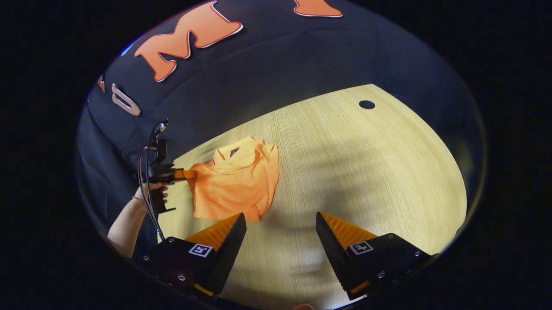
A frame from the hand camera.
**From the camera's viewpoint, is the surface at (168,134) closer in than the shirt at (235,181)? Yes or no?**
no

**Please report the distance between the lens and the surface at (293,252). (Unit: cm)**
approx. 19.4 cm

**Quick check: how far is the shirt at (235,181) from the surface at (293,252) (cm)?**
approx. 24.3 cm

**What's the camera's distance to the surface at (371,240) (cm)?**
approx. 6.5 cm

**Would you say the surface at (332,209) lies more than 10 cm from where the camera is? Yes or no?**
yes

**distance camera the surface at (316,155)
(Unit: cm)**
approx. 30.7 cm

